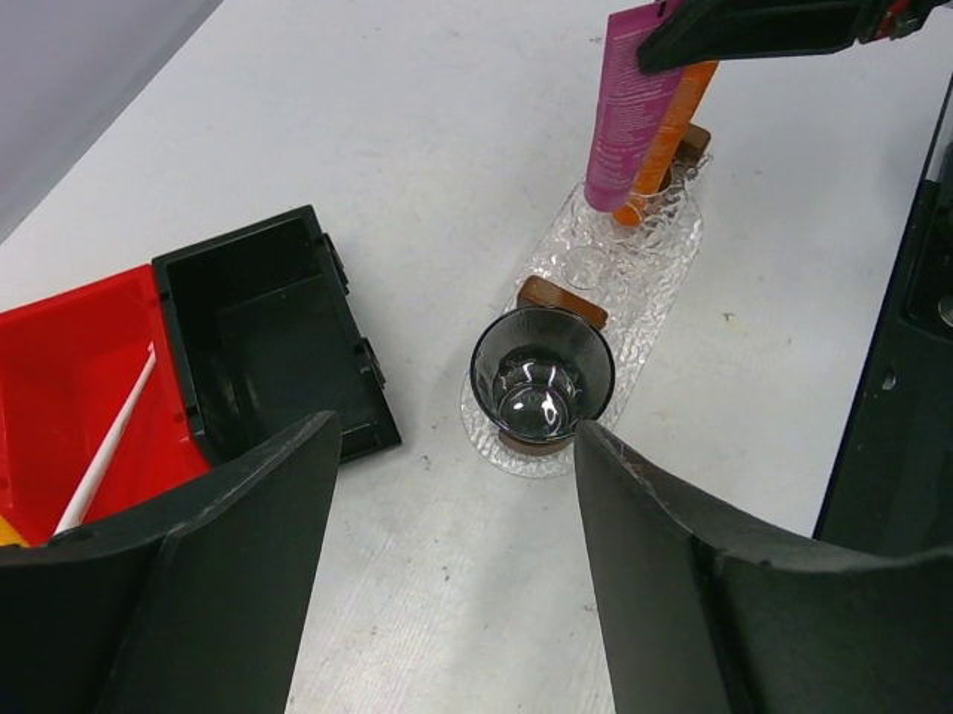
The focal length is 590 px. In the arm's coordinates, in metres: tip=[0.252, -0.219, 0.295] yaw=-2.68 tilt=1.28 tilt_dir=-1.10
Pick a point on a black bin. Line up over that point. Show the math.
Black bin: at (270, 348)
Where the gripper would land: (485, 544)
Error right in the image ≈ -0.172 m
Error up in the image ≈ 0.148 m
Image right, in the arm's axes = (cos(yaw), sin(yaw)) = (cos(-2.68), sin(-2.68)) = (-0.895, -0.445)
Image up, in the arm's axes = (-sin(yaw), cos(yaw)) = (0.445, -0.895)
Move = error right × image right + error up × image up = -0.172 × (-0.895, -0.445) + 0.148 × (0.445, -0.895) = (0.220, -0.056) m
Target = tip + move = (0.252, -0.219) + (0.220, -0.056) = (0.472, -0.275) m
Distance to move = √(0.220² + (-0.056)²) = 0.227 m
Lined up to begin with (within 0.02 m)? 0.227 ≥ 0.02, so no
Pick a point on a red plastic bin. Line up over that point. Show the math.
Red plastic bin: at (75, 348)
Where the gripper would land: (485, 544)
Error right in the image ≈ -0.314 m
Error up in the image ≈ 0.137 m
Image right, in the arm's axes = (cos(yaw), sin(yaw)) = (cos(-2.68), sin(-2.68)) = (-0.895, -0.445)
Image up, in the arm's axes = (-sin(yaw), cos(yaw)) = (0.445, -0.895)
Move = error right × image right + error up × image up = -0.314 × (-0.895, -0.445) + 0.137 × (0.445, -0.895) = (0.342, 0.017) m
Target = tip + move = (0.252, -0.219) + (0.342, 0.017) = (0.594, -0.202) m
Distance to move = √(0.342² + 0.017²) = 0.342 m
Lined up to begin with (within 0.02 m)? 0.342 ≥ 0.02, so no
